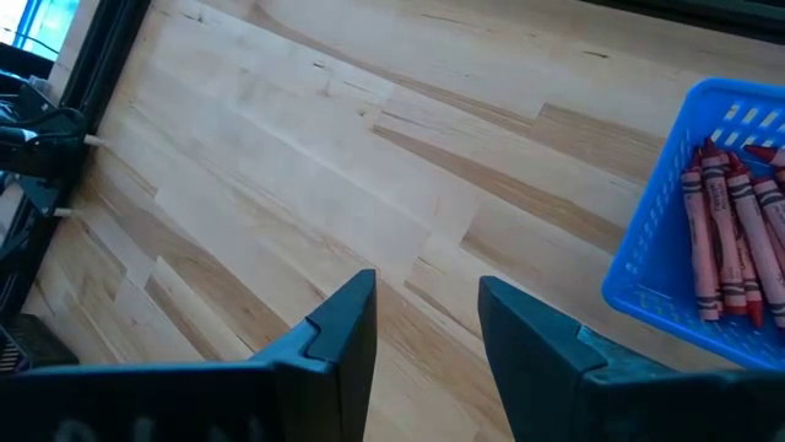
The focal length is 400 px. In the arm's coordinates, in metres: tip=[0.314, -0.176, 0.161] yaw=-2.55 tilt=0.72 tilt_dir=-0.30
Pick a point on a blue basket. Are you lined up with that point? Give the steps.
Blue basket: pixel (731, 112)
Where the gripper would land if lowered straight down: (544, 290)
Error right in the image ~ 0.097 m
Error up in the image ~ 0.083 m
Image right, in the arm's axes = (cos(yaw), sin(yaw)) = (cos(-2.55), sin(-2.55)) = (-0.830, -0.558)
Image up, in the arm's axes = (-sin(yaw), cos(yaw)) = (0.558, -0.830)
Move = error right * image right + error up * image up = 0.097 * (-0.830, -0.558) + 0.083 * (0.558, -0.830) = (-0.034, -0.123) m
New position = tip + move = (0.314, -0.176) + (-0.034, -0.123) = (0.280, -0.299) m
Length of the move = sqrt((-0.034)**2 + (-0.123)**2) = 0.128 m
Lined up (within 0.02 m)? 0.128 >= 0.02, so no
